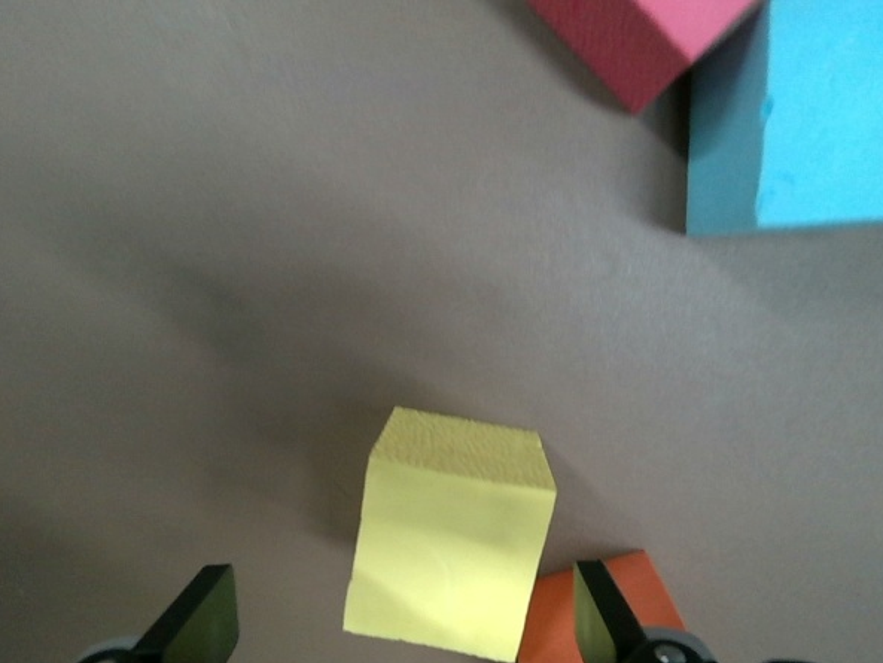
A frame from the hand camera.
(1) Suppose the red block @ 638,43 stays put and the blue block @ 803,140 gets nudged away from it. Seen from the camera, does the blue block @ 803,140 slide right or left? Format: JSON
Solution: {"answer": "right"}
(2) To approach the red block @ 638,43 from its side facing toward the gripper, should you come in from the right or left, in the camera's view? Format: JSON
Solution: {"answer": "left"}
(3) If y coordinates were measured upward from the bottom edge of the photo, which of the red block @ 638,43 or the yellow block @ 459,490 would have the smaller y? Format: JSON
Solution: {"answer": "the yellow block"}
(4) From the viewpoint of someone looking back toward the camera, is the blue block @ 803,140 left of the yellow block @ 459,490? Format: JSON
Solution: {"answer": "yes"}
